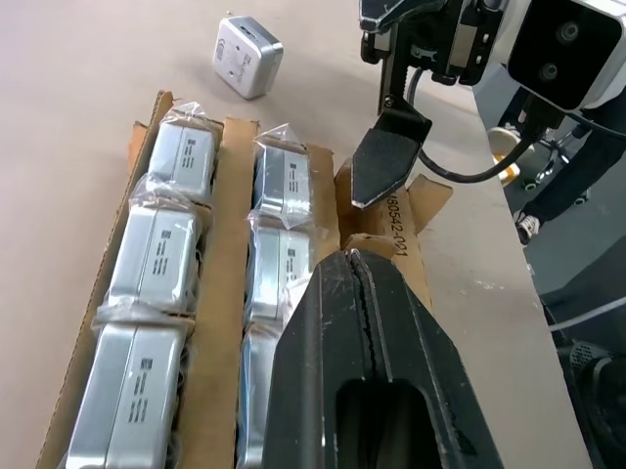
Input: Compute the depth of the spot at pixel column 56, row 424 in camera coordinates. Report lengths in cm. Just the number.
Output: 10.3
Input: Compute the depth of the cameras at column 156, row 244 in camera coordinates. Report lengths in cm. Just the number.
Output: 13.3
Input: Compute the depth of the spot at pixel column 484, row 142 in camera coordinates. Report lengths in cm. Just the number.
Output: 35.7
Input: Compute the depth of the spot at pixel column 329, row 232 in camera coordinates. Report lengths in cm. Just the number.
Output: 17.9
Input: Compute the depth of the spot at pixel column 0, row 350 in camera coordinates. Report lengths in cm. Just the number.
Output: 13.3
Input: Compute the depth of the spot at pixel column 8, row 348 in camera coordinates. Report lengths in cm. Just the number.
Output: 13.4
